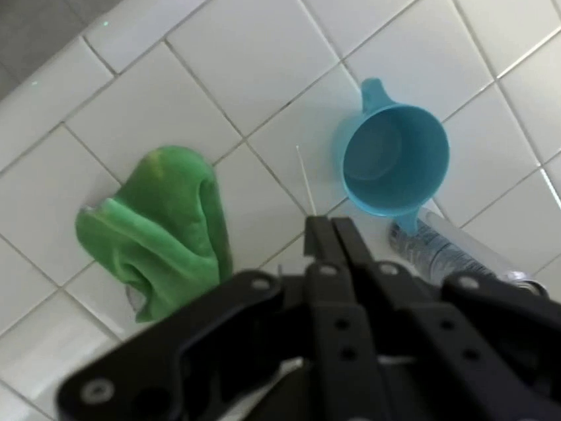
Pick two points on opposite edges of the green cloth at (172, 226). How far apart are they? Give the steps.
True span ≈ 12.4 cm
Edge pixels: (111, 272), (218, 193)
Span in the image = √((218 - 111)² + (272 - 193)²) = 133 px
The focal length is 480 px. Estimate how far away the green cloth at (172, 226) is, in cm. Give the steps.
Depth = focal length · true span / span in the image = 480 · 12.4 / 133 = 44.8 cm
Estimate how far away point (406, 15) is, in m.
0.430
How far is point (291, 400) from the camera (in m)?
0.086
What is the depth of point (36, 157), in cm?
41.7
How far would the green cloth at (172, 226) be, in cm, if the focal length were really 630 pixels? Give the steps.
Depth = focal length · true span / span in the image = 630 · 12.4 / 133 = 58.7 cm
